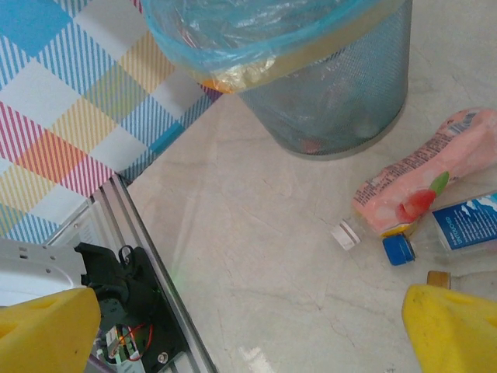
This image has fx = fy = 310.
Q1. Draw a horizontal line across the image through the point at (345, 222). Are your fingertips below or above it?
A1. Below.

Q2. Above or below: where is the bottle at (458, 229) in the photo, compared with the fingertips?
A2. Above.

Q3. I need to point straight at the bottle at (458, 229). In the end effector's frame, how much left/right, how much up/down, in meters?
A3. Right 0.197 metres; down 0.088 metres.

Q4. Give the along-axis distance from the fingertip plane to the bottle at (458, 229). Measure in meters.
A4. 0.169 metres.

